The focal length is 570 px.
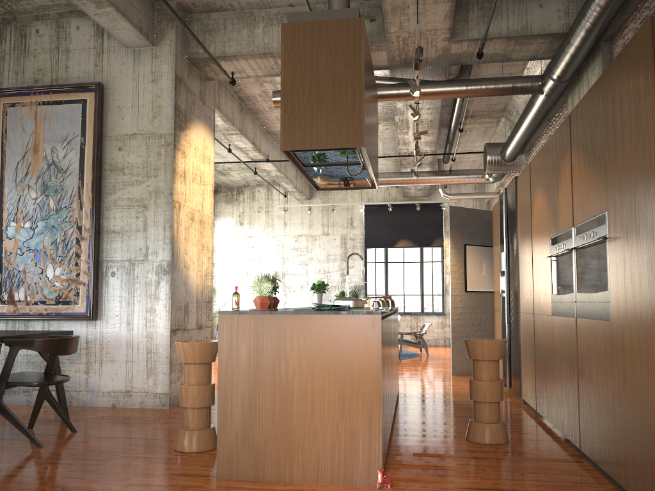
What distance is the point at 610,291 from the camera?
159 inches

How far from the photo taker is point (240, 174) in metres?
17.4

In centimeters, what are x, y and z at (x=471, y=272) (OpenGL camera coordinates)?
(272, -17, -1069)

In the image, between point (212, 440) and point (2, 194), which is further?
point (2, 194)

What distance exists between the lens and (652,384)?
3.34 m

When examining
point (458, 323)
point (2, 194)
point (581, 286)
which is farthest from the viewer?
point (458, 323)

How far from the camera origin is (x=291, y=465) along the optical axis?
4181 mm

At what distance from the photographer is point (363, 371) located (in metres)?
4.15

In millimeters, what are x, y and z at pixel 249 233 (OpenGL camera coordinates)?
(-2585, 994, -18702)

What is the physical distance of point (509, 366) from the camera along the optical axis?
8290mm

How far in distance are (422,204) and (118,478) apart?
48.1ft

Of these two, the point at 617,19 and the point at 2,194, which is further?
the point at 2,194

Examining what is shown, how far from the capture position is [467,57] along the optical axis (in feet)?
25.3

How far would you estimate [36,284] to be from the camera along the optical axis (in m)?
7.41

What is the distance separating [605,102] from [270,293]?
302 cm

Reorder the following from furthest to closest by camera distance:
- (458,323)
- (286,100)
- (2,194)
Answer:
1. (458,323)
2. (2,194)
3. (286,100)

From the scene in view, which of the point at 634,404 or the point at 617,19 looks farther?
the point at 617,19

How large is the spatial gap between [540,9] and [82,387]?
24.6 ft

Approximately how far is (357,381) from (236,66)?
218 inches

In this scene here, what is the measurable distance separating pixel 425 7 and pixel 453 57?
146 cm

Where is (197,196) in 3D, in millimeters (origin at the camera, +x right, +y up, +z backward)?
(-1857, 964, -8126)

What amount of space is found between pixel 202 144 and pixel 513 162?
6.56 meters

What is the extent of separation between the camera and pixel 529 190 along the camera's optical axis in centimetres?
679
